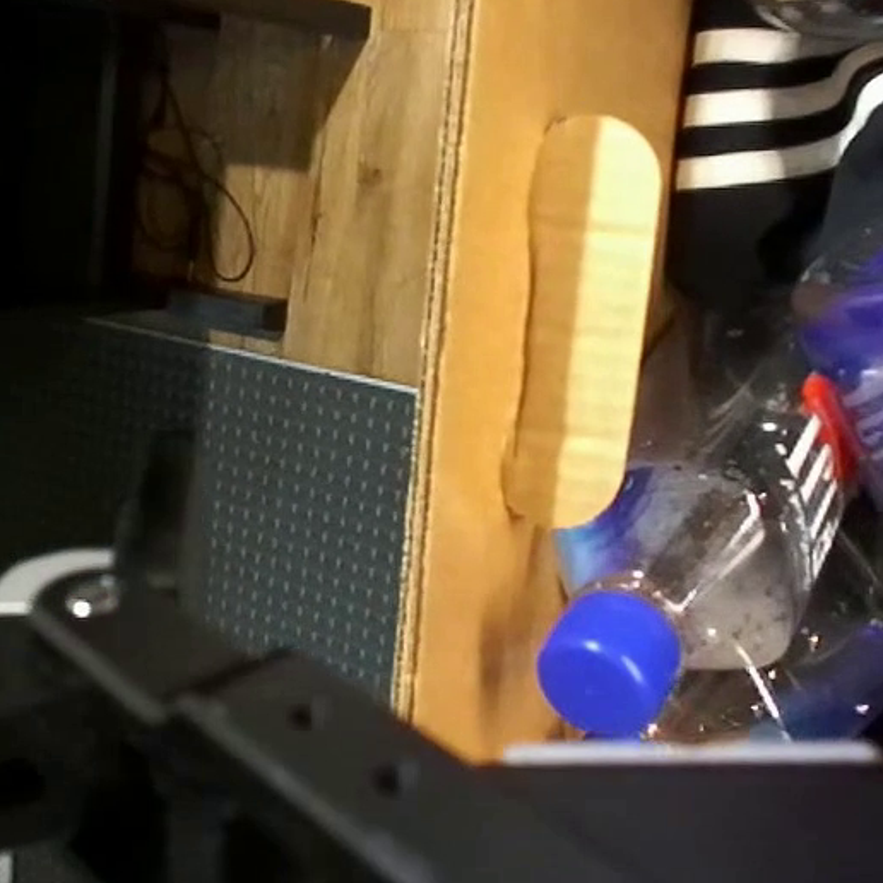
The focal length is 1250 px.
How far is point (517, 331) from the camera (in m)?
0.31
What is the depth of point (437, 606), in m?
0.29
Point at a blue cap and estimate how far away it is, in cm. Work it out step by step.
Location: (611, 654)
Endpoints: (576, 724), (644, 600)
Span in the image = sqrt((644 - 576)^2 + (724 - 600)^2) = 141 px
Actual span ≈ 3.4 cm
Distance = focal length * actual span / span in the image = 1250 * 3.4 / 141 = 30.1 cm
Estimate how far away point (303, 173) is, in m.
1.65
